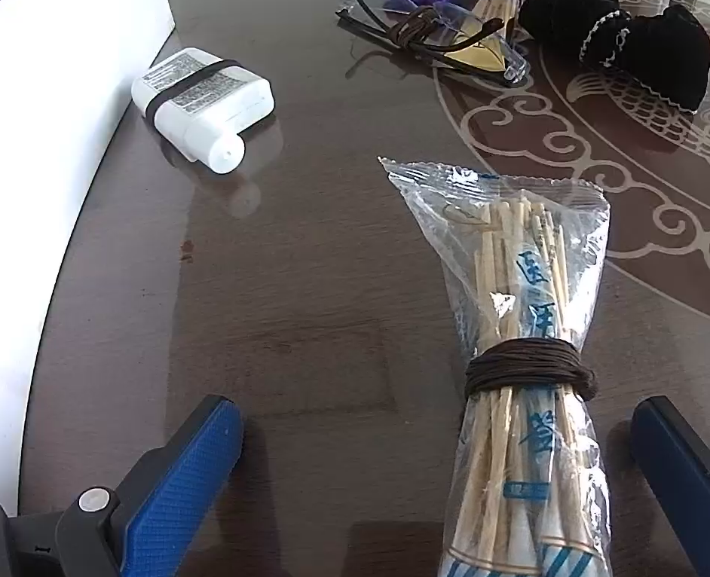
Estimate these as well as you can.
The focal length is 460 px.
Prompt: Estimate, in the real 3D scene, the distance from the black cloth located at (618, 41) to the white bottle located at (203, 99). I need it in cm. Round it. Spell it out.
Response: seventeen centimetres

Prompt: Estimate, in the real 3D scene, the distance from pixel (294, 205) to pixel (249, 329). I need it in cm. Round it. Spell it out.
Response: five centimetres

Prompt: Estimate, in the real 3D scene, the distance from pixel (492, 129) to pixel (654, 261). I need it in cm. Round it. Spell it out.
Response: eight centimetres

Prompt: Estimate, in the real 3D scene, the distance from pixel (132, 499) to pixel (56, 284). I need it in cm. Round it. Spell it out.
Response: eleven centimetres

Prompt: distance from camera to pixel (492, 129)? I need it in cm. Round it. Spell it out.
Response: sixteen centimetres

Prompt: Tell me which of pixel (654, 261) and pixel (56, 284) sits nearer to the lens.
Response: pixel (654, 261)

